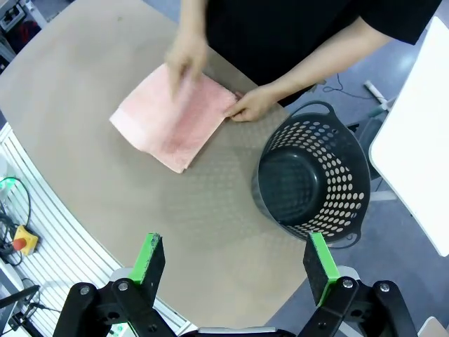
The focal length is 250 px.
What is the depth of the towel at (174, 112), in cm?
62.8
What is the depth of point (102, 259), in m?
0.718
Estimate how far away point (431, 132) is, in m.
0.748
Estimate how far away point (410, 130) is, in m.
0.737
